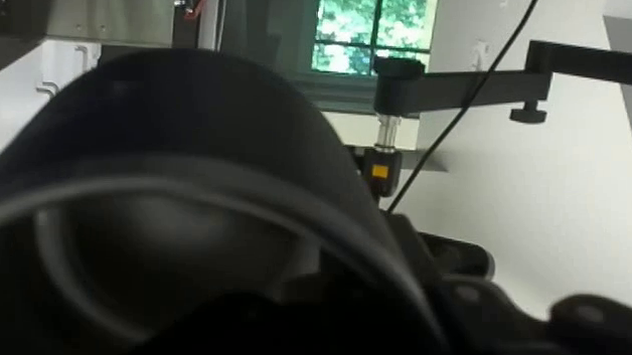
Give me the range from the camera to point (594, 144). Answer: Its depth is about 3330 millimeters.
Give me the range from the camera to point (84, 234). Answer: Its depth is about 193 millimeters.
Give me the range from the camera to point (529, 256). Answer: Its depth is about 3728 millimeters.
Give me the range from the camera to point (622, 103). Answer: Its depth is about 3178 millimeters.
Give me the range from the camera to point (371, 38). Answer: Its depth is about 5470 millimeters.
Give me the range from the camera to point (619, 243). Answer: Its depth is about 3141 millimeters.
